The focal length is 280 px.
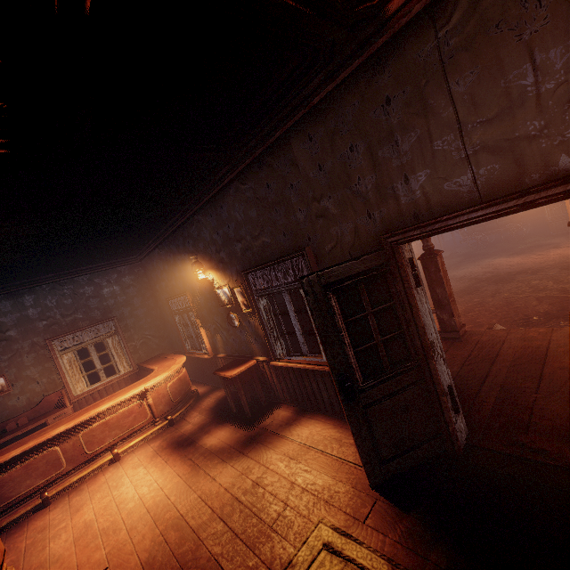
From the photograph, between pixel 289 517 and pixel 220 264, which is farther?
pixel 220 264

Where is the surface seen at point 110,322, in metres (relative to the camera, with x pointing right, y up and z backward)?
(-4.75, -1.03, -7.77)

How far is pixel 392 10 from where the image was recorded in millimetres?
2146

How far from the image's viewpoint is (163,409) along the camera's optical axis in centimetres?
574

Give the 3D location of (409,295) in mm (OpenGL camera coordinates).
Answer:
(1184, -98, -2717)

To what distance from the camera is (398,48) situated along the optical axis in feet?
7.45

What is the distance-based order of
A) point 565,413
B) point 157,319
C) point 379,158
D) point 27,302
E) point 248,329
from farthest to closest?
point 157,319
point 27,302
point 248,329
point 565,413
point 379,158

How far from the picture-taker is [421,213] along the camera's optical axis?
2.52m

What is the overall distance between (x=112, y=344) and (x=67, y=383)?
128cm

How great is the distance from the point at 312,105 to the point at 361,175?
869 millimetres

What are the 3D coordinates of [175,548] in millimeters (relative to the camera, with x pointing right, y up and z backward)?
(-1118, -2675, -2896)

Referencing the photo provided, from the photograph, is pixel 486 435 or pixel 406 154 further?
pixel 486 435

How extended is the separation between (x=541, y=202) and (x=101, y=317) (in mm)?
8964

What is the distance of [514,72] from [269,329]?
12.9 ft

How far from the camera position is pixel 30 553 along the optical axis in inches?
138

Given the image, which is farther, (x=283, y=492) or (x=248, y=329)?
(x=248, y=329)

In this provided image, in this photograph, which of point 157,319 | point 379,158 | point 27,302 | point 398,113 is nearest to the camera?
point 398,113

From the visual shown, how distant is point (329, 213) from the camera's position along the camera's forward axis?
3.20 metres

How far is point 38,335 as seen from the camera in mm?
6852

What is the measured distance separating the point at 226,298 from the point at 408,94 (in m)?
4.14

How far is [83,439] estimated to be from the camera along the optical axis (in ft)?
15.9

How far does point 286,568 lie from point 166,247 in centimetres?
617

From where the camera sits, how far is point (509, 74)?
187 cm
